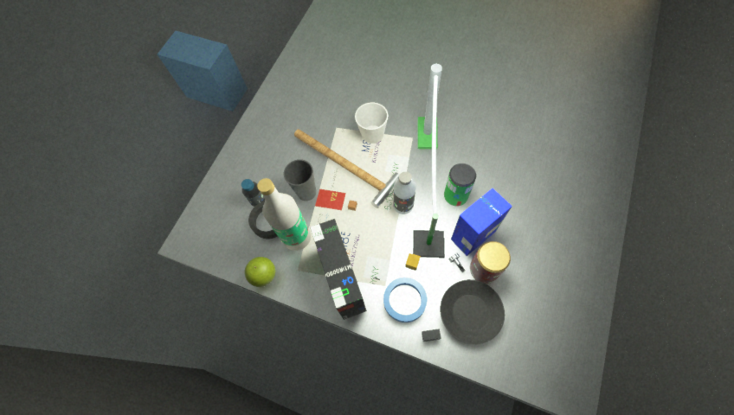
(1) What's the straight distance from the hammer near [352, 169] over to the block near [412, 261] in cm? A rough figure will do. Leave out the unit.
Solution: 31
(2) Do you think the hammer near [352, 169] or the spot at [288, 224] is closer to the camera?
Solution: spot at [288, 224]
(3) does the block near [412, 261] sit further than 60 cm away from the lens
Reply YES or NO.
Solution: YES
